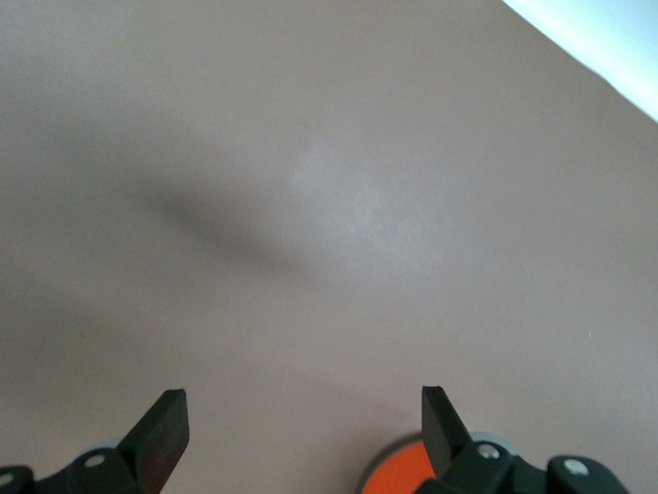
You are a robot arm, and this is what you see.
Q1. Looking at this frame, how far are the fingertips from the orange can @ 411,475?
A1. 31.0 cm away.

